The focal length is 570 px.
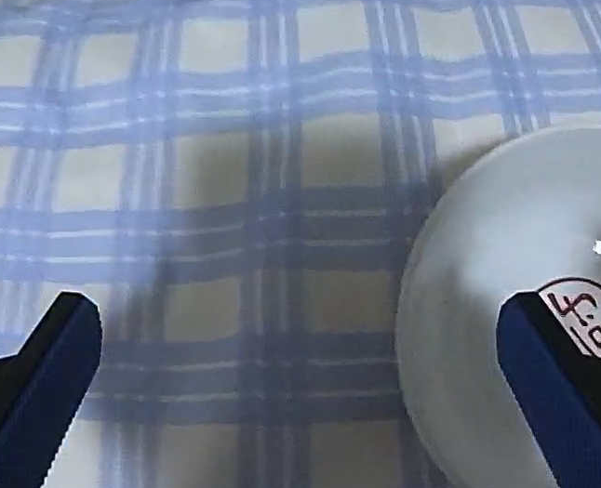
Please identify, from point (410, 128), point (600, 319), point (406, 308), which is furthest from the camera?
point (410, 128)

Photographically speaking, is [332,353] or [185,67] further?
[185,67]

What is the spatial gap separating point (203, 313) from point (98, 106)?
0.099m

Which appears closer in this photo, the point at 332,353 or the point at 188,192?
the point at 332,353

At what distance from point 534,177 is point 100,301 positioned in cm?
14.7

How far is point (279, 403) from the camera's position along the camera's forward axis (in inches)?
6.85

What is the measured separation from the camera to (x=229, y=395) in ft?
0.578

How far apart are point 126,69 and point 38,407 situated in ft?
0.576

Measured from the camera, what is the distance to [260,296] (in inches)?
7.34

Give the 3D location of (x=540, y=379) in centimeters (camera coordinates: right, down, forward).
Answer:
(4.2, 2.5, 9.3)

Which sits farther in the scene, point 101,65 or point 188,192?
point 101,65

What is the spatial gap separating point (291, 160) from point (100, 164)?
0.075 meters

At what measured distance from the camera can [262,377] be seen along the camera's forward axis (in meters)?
0.177

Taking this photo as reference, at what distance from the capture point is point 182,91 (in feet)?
0.718

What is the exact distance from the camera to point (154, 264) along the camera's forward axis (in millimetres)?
196

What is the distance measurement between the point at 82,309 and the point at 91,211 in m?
0.110

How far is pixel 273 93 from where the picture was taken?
21.4 centimetres

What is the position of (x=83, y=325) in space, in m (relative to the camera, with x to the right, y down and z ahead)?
(-0.041, 0.017, 0.104)

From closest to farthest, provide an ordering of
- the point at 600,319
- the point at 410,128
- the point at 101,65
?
the point at 600,319 → the point at 410,128 → the point at 101,65

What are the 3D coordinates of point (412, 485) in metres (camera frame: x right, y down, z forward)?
(0.034, 0.076, 0.164)

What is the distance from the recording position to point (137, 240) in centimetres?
20.0

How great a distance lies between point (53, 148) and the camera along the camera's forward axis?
0.215m

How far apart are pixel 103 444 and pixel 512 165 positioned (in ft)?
0.502
